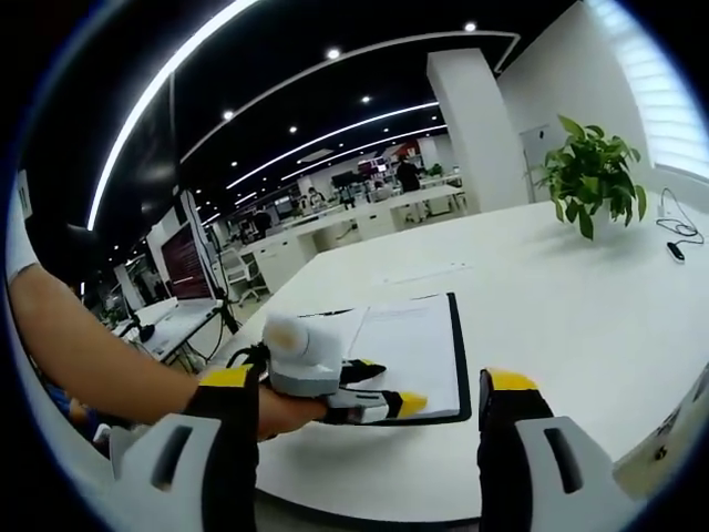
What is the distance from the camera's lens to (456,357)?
0.323 metres

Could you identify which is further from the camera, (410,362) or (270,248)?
(270,248)

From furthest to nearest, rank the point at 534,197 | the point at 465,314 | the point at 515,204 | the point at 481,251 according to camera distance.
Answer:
the point at 534,197 > the point at 515,204 > the point at 481,251 > the point at 465,314

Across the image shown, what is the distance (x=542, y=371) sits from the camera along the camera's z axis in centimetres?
22.8

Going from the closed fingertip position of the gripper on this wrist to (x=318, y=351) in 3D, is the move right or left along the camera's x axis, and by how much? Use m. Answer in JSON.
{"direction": "left", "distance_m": 0.044}

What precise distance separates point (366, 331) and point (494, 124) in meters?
2.907

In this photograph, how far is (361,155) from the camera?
541.8 cm

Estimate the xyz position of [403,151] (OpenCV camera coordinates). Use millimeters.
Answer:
(1035, -3121, 5419)

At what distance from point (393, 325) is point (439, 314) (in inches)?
3.61

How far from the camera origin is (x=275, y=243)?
2749mm

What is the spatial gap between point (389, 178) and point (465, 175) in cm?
270.6

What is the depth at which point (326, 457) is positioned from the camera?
0.227m

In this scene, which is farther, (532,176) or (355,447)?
(532,176)

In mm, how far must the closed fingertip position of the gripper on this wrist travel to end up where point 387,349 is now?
273

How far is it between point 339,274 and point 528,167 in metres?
3.475

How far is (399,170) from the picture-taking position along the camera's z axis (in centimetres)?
429.4

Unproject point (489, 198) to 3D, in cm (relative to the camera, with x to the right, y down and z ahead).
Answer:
(150.5, -87.9, 242.8)

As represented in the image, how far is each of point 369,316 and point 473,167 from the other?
258.1cm

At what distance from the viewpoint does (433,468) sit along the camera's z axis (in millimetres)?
178

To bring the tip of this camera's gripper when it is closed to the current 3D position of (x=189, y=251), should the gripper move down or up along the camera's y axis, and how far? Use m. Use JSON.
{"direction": "up", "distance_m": 0.121}

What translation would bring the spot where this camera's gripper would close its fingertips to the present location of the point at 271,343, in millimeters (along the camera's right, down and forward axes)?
(-83, 0, 60)

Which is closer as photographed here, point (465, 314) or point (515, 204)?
point (465, 314)

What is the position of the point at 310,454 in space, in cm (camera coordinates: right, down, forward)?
(-7.0, 24.0, 23.3)

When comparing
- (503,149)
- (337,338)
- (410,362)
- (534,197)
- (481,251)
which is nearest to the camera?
(337,338)

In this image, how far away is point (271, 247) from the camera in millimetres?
2769

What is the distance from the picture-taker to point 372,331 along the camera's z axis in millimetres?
451

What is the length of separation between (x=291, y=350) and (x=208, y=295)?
0.516 metres
